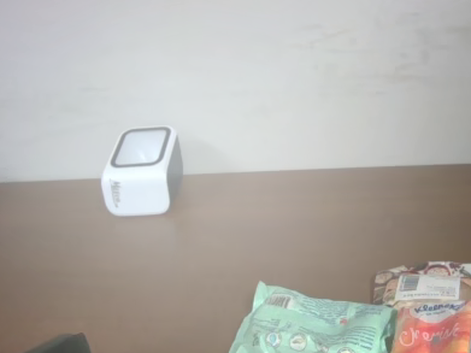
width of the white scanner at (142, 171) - 11.0 cm
